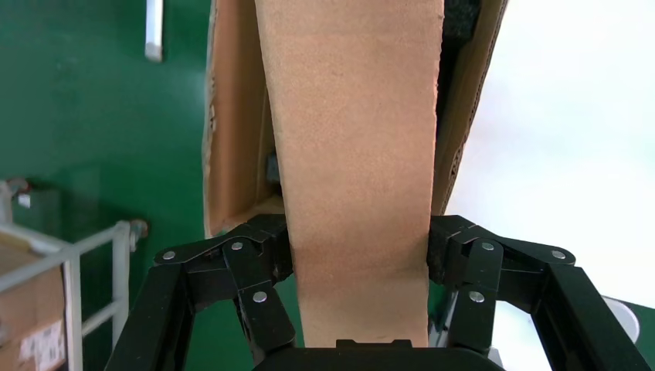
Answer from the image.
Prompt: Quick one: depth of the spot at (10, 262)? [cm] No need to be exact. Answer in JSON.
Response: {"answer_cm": 111}

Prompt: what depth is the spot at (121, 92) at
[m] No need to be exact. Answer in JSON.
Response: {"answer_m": 1.39}

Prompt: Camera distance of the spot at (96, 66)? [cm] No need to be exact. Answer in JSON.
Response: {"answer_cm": 139}

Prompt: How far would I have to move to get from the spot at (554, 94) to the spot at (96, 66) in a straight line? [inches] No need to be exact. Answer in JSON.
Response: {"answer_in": 64}

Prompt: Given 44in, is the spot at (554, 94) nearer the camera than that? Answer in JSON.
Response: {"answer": true}

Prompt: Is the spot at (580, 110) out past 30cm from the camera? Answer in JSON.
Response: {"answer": true}

